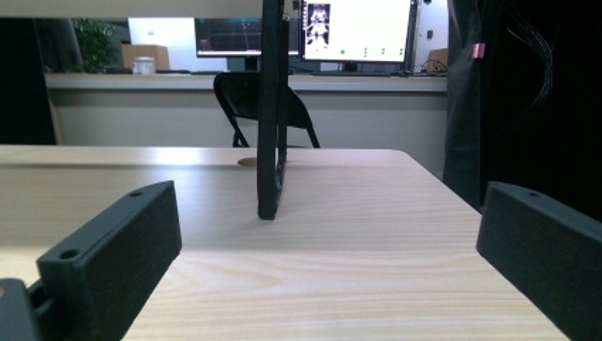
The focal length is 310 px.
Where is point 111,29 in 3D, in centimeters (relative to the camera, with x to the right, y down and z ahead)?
(-244.4, -183.1, 398.0)

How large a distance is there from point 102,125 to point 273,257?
1.715 m

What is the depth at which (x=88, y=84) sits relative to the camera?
1.540 meters

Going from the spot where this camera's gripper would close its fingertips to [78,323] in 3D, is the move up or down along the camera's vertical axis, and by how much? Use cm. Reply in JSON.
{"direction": "down", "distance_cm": 2.2}

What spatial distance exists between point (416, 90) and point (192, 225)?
1.486m

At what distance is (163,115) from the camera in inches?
63.40

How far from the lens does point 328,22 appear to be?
177.3cm

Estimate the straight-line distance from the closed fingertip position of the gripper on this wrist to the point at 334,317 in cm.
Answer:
13.8

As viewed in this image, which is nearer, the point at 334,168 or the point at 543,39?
the point at 334,168

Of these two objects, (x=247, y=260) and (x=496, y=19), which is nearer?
(x=247, y=260)

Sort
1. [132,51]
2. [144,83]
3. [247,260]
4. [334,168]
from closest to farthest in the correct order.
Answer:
1. [247,260]
2. [334,168]
3. [144,83]
4. [132,51]

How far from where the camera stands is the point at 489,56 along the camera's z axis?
1.185m

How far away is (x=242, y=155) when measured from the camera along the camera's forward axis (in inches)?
23.41

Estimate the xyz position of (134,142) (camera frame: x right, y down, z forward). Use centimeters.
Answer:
(-89.5, -14.9, 166.5)

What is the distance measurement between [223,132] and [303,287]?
1.479m

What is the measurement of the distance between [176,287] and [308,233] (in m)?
0.136

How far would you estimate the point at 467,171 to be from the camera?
1.323m

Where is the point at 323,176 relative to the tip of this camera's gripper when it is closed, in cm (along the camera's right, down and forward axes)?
(2.7, 0.4, 37.5)

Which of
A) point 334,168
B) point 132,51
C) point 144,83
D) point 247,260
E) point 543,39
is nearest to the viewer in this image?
point 247,260

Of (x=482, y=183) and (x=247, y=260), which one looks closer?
(x=247, y=260)

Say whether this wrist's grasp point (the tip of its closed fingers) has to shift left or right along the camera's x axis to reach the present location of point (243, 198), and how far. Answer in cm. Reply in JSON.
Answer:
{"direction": "left", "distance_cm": 8.4}

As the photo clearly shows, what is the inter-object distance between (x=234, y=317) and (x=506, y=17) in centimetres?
143.2

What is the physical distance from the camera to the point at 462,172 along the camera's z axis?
4.397 feet

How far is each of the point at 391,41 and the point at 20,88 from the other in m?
1.798

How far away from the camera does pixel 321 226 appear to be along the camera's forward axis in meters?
0.339

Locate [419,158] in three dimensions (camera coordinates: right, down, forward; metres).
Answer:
(0.651, -0.065, 1.682)

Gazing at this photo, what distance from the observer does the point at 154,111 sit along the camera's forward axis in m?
1.603
